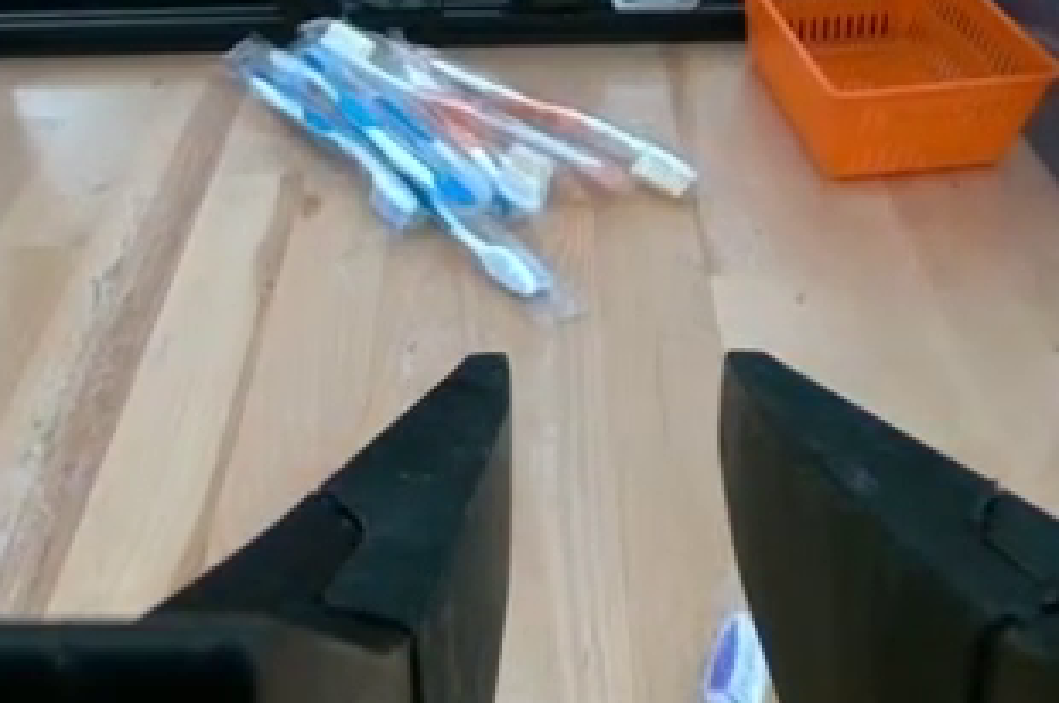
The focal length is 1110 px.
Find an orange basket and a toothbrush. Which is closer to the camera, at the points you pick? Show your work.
Orange basket: at (889, 49), depth: about 61.9 cm
Toothbrush: at (729, 667), depth: about 32.8 cm
Depths: 32.8 < 61.9
Closer to the camera: toothbrush
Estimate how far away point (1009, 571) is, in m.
0.063
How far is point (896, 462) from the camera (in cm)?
7.9
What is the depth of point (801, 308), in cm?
45.7
